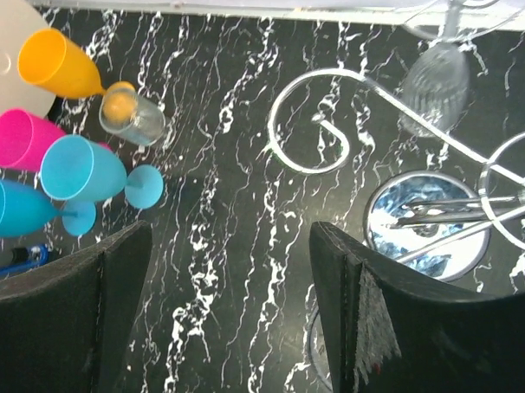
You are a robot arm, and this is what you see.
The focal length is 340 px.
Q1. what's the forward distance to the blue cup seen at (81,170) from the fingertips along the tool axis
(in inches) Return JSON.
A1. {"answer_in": 9.7}

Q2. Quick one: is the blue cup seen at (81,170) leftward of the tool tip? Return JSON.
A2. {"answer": true}

